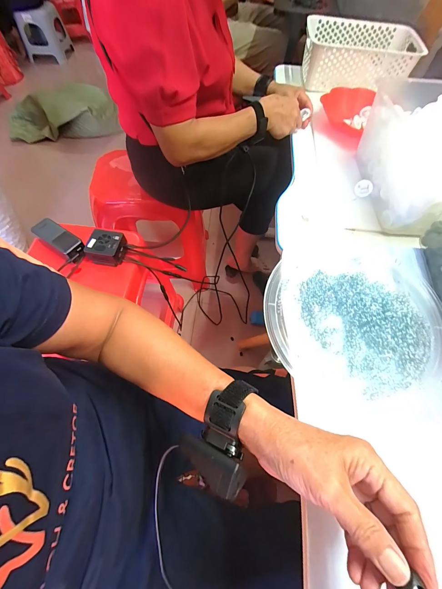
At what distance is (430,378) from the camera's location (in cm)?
31.8

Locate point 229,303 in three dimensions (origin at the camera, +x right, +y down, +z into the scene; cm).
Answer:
(4.0, 4.2, 115.2)

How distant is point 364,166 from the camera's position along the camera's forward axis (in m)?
0.563

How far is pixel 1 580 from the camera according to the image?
6.36 inches

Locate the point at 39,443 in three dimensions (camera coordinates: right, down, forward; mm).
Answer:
(-137, 113, 196)

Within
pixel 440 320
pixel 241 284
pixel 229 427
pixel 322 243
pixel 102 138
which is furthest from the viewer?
pixel 102 138

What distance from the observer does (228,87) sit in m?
0.577

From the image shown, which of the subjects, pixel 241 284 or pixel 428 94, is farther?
pixel 241 284

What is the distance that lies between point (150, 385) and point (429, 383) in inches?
13.18

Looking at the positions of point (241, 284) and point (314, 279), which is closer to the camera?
point (314, 279)

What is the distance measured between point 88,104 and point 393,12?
170.8 centimetres

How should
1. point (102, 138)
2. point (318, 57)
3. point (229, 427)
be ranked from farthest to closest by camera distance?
point (102, 138) > point (318, 57) > point (229, 427)

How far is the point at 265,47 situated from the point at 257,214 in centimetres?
73.4

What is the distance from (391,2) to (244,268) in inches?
37.00

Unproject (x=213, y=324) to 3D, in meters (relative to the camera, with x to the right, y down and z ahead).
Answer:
(-0.030, 0.126, 1.096)

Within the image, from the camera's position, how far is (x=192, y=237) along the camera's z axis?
37.38 inches

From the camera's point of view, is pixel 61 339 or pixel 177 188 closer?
pixel 61 339

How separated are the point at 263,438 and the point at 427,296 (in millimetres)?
315

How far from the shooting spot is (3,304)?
188mm

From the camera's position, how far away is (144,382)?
29.1 centimetres

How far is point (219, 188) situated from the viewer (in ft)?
2.297

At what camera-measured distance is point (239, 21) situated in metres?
1.050

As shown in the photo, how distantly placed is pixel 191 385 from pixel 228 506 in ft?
1.067
